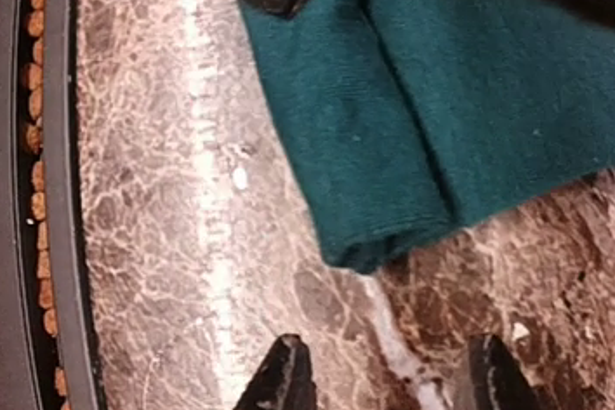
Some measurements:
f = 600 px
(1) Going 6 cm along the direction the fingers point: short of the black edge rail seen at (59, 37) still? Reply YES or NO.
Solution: YES.
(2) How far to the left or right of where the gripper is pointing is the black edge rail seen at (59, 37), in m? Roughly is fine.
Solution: Relative to the jaws, the side-to-side position of the black edge rail seen at (59, 37) is 0.09 m to the left.
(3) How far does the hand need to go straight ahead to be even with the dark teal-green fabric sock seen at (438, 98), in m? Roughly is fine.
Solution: Counting only the direction the gripper points, the dark teal-green fabric sock seen at (438, 98) is ahead of the jaw tips by 0.06 m.
